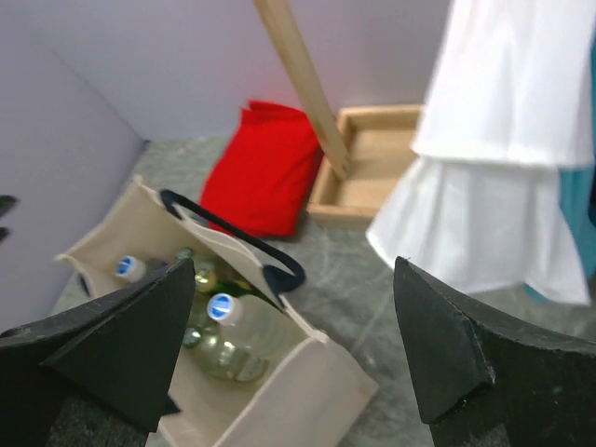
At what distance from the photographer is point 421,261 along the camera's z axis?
233 mm

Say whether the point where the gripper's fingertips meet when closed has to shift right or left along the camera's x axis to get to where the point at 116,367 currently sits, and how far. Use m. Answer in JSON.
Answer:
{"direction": "left", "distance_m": 0.041}

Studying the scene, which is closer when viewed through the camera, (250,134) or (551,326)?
(551,326)

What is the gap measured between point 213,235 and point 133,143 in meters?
0.770

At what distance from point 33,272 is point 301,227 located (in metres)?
0.617

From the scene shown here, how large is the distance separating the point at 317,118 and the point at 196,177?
1.324ft

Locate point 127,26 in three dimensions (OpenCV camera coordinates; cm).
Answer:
(-35.0, -38.3, 71.2)

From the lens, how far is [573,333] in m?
0.445

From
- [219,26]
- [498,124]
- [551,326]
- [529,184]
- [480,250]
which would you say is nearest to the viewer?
[498,124]

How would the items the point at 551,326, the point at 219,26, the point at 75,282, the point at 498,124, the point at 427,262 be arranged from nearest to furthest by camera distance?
the point at 498,124 → the point at 427,262 → the point at 551,326 → the point at 219,26 → the point at 75,282

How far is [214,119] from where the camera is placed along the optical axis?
0.870m

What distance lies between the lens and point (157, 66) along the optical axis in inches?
30.68

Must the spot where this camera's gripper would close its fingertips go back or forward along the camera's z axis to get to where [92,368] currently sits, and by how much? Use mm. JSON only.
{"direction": "back", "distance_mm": 70}

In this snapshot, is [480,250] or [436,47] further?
[436,47]

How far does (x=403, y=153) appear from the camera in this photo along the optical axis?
666 mm

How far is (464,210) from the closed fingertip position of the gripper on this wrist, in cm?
10.8

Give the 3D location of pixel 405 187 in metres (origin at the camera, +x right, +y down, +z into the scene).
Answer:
(0.067, -0.023, 0.245)

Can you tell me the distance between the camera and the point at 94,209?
92.2 centimetres

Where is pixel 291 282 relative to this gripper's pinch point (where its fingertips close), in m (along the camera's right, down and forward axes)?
(-0.008, 0.037, 0.184)

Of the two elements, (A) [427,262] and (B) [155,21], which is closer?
(A) [427,262]

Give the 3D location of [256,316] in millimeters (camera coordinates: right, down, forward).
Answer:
(-56, 109, 423)

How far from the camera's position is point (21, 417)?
0.063 meters

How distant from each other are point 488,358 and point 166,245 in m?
0.509

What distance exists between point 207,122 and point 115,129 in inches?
11.02

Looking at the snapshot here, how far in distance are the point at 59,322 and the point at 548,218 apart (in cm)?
21.3

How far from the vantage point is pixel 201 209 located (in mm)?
466

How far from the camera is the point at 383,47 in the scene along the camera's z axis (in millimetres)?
587
